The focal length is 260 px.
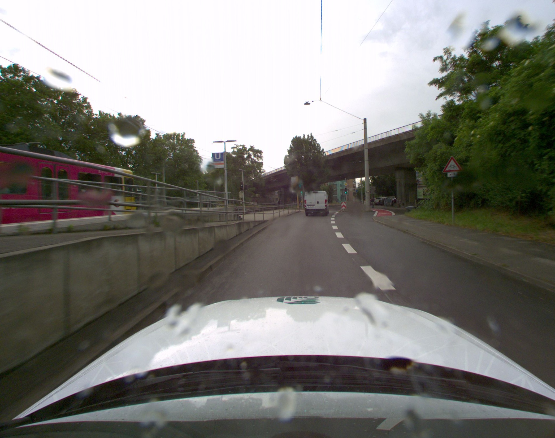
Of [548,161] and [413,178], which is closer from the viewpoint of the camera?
[548,161]

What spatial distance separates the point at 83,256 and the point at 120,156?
4102 cm

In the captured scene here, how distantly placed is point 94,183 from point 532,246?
1073 centimetres

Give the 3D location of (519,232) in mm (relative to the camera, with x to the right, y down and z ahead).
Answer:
(7697, 422, 7734)

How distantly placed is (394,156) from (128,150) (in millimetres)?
41238

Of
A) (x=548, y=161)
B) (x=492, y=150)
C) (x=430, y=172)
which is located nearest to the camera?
(x=548, y=161)

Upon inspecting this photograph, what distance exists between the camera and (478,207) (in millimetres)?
13210

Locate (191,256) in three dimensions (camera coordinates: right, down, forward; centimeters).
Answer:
(-192, 81, 604)

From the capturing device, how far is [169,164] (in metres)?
45.2

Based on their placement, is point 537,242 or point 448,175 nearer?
point 537,242

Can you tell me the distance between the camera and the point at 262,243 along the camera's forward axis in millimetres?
8917

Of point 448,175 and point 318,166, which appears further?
point 318,166

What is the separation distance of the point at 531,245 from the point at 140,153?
43155mm

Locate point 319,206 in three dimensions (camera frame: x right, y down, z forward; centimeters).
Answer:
(369, -112, 2215)

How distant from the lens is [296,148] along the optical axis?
130 ft

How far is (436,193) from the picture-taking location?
15859 millimetres

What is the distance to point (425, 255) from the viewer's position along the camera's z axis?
6685 mm

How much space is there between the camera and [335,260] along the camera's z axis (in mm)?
6513

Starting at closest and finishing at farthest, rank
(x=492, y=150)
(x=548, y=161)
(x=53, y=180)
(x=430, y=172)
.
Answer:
(x=53, y=180), (x=548, y=161), (x=492, y=150), (x=430, y=172)

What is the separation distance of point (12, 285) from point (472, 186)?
1570 cm

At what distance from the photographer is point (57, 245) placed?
2.73 m

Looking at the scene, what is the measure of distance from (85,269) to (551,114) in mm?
10489

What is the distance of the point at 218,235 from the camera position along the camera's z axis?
795 centimetres
